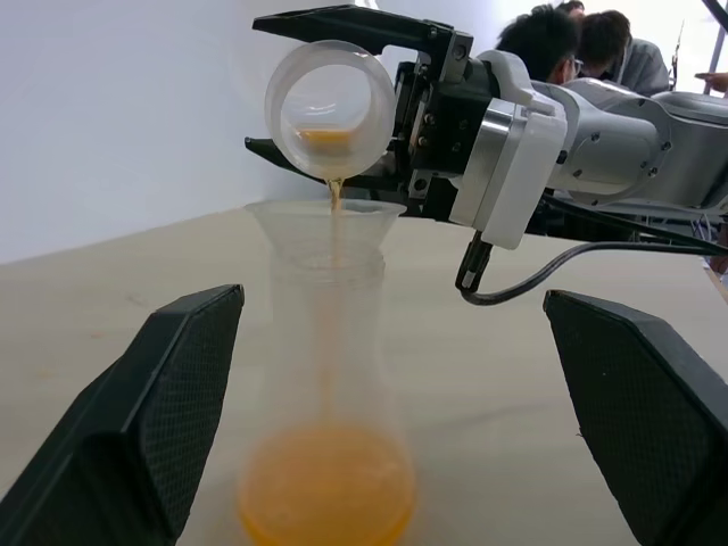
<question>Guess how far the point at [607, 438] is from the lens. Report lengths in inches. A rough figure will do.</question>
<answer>Maybe 3 inches.</answer>
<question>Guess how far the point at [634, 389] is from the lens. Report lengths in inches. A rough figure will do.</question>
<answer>Maybe 3 inches.</answer>
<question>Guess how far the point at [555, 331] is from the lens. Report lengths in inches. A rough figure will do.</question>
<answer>Maybe 4 inches.</answer>
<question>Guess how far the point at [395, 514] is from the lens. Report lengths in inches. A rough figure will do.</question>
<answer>Maybe 8 inches.</answer>
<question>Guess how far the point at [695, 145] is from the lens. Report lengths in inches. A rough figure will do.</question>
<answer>Maybe 9 inches.</answer>
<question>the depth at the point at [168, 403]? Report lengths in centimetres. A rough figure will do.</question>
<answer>6 centimetres from the camera.</answer>
